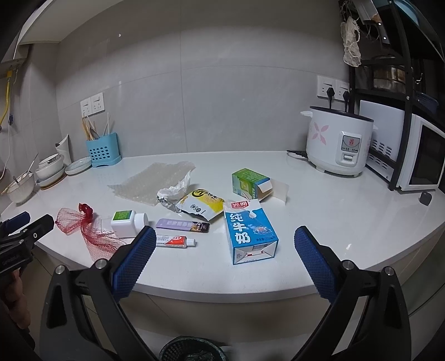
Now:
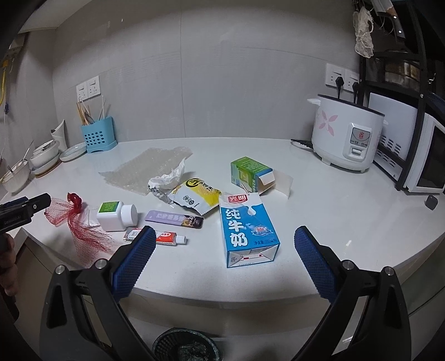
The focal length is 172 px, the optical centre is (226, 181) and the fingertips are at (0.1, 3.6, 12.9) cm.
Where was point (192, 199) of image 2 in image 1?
[198, 207]
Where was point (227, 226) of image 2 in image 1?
[232, 227]
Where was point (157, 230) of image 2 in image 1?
[167, 234]
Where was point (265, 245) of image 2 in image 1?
[266, 242]
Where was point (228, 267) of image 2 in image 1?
[234, 264]
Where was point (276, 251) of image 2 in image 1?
[276, 247]
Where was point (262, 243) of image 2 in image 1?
[263, 240]
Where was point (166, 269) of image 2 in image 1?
[177, 268]
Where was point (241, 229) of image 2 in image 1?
[244, 229]
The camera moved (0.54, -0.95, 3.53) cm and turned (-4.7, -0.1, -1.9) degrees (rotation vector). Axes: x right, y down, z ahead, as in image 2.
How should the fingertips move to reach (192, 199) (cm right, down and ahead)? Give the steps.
Match in image 1: (198, 207)
Lens distortion: small
With the camera's turn undone = (198, 207) rotated by (4.7, 0.1, 1.9) degrees = (198, 192)
Disparity in y = 192 - 199 = -7 px, too small to triangulate
Estimated depth ~ 28.6 cm
Right of the camera ~ -5.9 cm
Down from the camera ~ 3.1 cm
From the fingertips = (right, down, depth) - fingertips = (-5.9, 3.1, 28.6) - (0.1, 3.6, 12.9) = (-6.0, -0.5, 15.7) cm
Would closing now pinch that exact spot? no
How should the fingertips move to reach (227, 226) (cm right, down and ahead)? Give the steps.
Match in image 1: (232, 227)
Lens distortion: too large to triangulate
Estimated depth ~ 21.1 cm
Right of the camera ~ 0.1 cm
Down from the camera ~ 5.7 cm
From the fingertips = (right, down, depth) - fingertips = (0.1, 5.7, 21.1) - (0.1, 3.6, 12.9) = (0.0, 2.1, 8.2) cm
Would closing now pinch that exact spot? no
